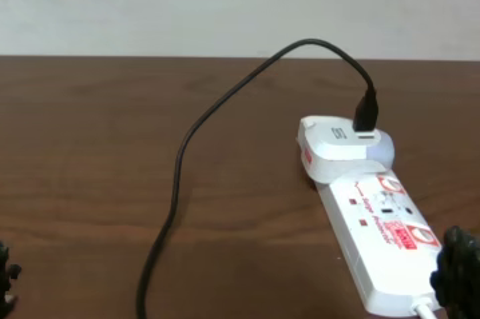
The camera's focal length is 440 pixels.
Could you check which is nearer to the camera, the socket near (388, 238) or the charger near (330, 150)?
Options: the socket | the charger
the socket

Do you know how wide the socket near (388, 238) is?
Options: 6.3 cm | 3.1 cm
6.3 cm

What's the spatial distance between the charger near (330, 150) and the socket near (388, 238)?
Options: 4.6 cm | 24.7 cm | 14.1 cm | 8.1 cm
8.1 cm

